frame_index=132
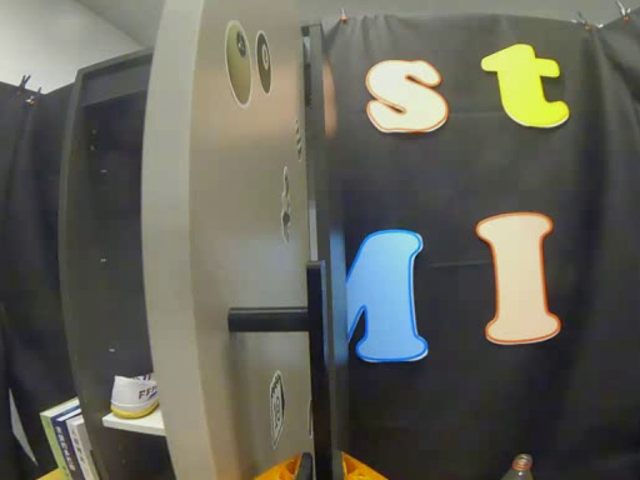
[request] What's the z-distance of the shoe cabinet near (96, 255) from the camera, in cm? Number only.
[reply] 57.6
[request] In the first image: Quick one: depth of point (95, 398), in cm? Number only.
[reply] 50.6
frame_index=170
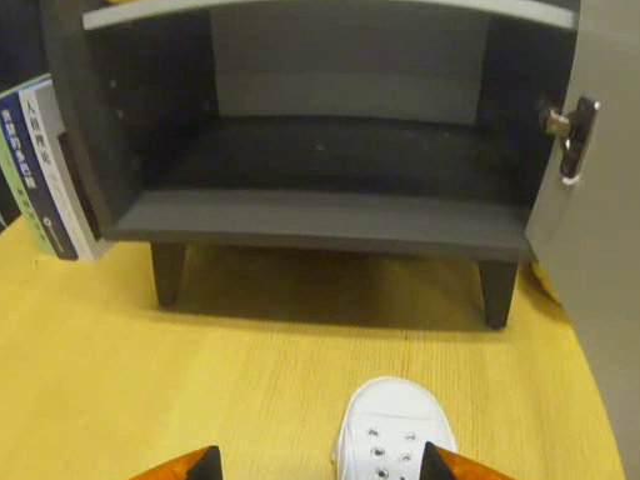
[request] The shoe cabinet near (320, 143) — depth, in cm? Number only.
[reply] 42.7
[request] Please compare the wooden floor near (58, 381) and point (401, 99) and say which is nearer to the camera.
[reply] wooden floor near (58, 381)
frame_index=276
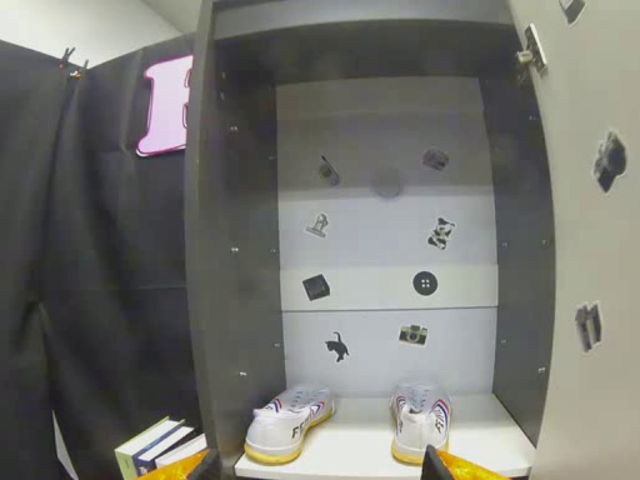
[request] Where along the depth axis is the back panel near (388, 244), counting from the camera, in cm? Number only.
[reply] 65.7
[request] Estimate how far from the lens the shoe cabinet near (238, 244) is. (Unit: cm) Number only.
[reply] 48.3
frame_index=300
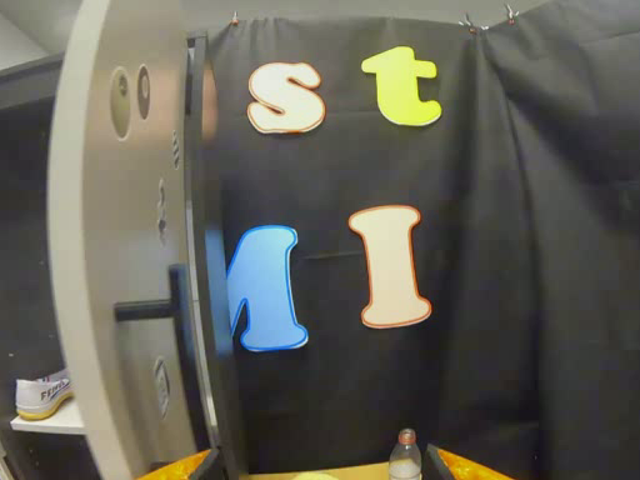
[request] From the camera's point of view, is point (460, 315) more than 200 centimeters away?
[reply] nope
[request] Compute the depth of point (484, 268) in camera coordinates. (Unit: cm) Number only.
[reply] 84.6
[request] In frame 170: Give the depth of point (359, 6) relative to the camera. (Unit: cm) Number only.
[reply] 42.6
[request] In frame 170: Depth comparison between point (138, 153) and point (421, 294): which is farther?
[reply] point (421, 294)
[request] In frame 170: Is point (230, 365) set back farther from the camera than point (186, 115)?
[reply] nope
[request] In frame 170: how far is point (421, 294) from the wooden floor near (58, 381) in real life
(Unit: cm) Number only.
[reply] 36.3
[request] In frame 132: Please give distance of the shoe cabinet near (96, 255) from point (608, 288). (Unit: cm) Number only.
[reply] 93.6
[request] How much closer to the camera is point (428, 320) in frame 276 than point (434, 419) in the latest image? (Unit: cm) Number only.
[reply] 20.6
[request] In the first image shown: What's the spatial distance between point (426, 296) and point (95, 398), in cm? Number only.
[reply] 63.0
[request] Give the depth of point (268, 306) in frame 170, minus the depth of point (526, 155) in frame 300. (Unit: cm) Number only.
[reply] -43.9
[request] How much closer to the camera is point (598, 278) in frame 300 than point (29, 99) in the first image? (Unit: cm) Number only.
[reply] 38.6
